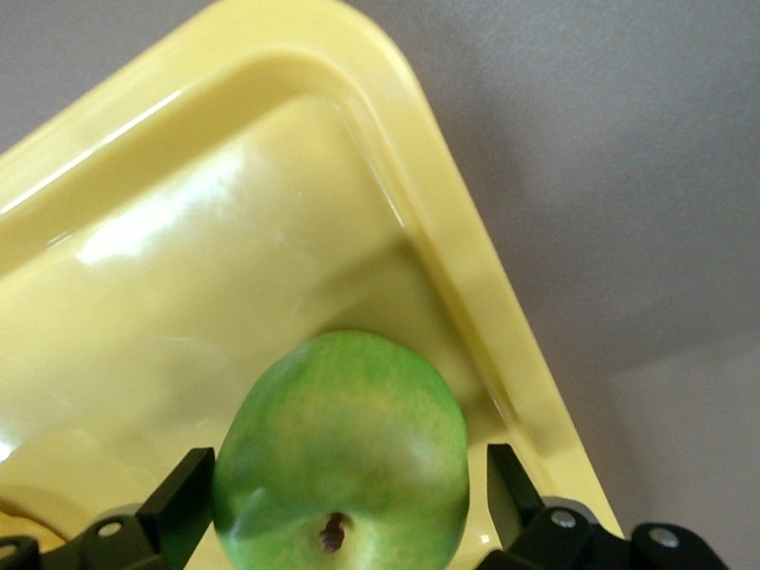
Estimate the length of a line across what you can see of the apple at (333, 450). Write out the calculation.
Physical size: about 7.0 cm
Opposite edges: (220, 450), (467, 450)
Size in the image = 467 - 220 = 247 px
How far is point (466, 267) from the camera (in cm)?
12.8
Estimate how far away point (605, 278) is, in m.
0.156
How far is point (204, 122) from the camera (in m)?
0.130
